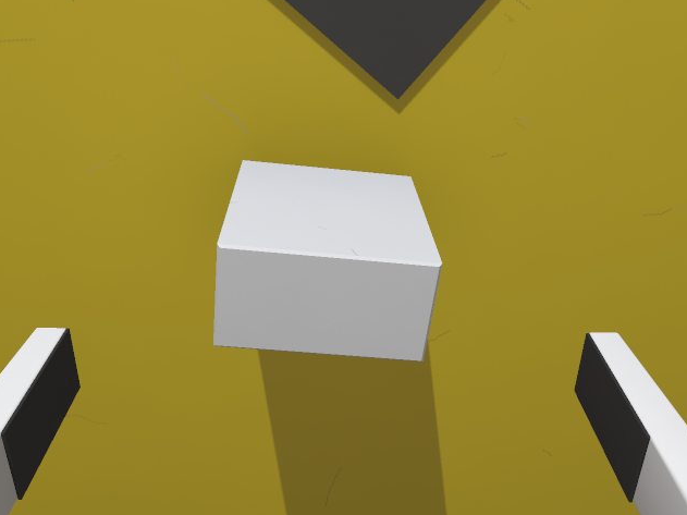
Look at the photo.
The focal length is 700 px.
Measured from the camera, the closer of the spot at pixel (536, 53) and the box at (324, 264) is the box at (324, 264).
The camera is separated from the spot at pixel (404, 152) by 258 millimeters.
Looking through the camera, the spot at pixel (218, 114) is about 250 millimeters away.
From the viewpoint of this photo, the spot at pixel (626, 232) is 276 millimeters away.
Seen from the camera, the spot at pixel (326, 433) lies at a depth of 315 millimeters.
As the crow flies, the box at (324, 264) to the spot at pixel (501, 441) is 170 millimeters.
